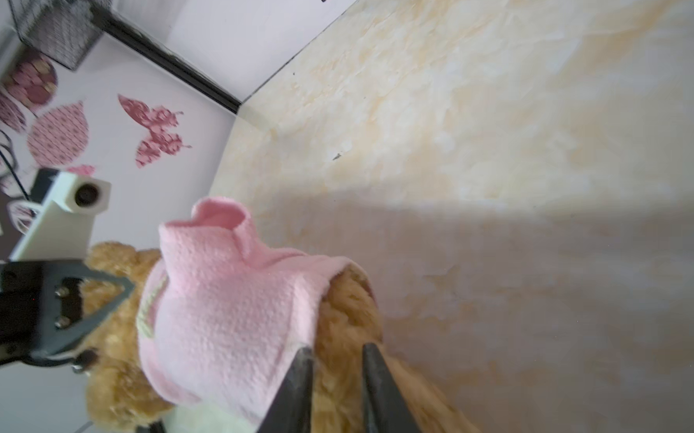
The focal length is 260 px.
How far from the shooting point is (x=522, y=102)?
0.191 meters

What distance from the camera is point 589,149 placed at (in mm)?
157

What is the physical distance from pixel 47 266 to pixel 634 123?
398mm

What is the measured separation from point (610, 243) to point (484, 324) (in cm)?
7.4

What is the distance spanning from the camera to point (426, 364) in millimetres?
181

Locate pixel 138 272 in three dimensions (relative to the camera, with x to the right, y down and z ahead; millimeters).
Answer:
(-154, 39, 187)

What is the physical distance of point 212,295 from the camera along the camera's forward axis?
119mm

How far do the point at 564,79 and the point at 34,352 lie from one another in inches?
16.20

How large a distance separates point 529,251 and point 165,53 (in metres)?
0.913

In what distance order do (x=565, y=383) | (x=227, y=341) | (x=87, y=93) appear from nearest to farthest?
(x=227, y=341) → (x=565, y=383) → (x=87, y=93)

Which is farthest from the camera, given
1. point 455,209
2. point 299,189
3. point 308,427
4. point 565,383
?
point 299,189

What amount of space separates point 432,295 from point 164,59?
2.878 ft

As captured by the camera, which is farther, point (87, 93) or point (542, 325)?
point (87, 93)

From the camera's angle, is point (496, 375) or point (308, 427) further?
point (496, 375)

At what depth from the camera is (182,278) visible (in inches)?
5.15

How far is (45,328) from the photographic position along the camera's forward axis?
0.606ft

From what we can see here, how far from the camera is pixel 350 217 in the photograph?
27.9cm

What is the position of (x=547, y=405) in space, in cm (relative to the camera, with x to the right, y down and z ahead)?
(9.8, 8.7, 13.6)

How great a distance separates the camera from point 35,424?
0.521m

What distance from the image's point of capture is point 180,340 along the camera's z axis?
0.381 feet

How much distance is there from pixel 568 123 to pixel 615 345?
0.118 m

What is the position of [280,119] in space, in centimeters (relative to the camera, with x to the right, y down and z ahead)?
(-13.2, -17.9, 50.6)

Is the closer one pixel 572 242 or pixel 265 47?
pixel 572 242
